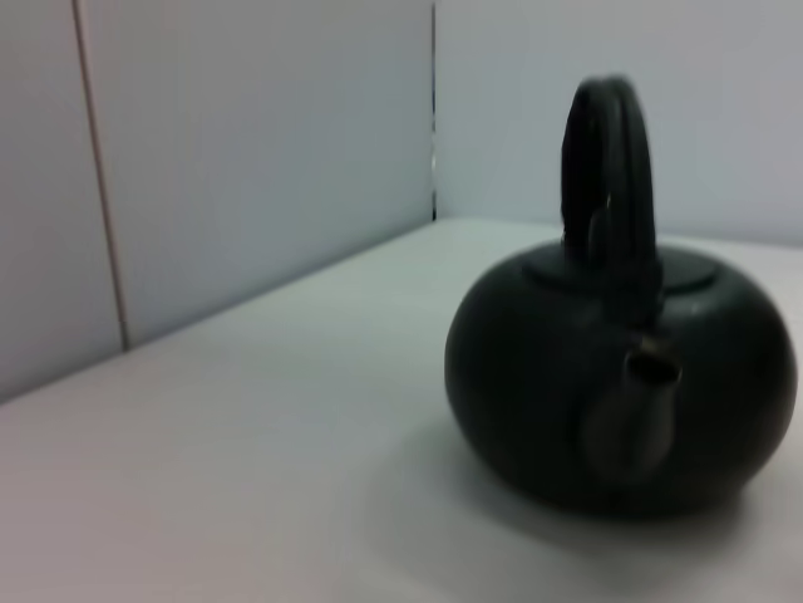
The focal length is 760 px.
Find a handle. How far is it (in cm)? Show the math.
Position in the image: (606, 179)
Opposite edges: (593, 79), (620, 321)
Span in pixels = √((620 − 593)² + (321 − 79)²) = 244 px
Real span ≈ 8.7 cm
Distance from the camera = focal length × real span ÷ span in pixels = 760 × 8.7 ÷ 244 = 27.1 cm
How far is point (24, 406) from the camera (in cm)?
40.4
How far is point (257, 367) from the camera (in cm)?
44.1
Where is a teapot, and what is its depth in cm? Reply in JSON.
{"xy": [556, 395], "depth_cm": 26.1}
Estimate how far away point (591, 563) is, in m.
0.268
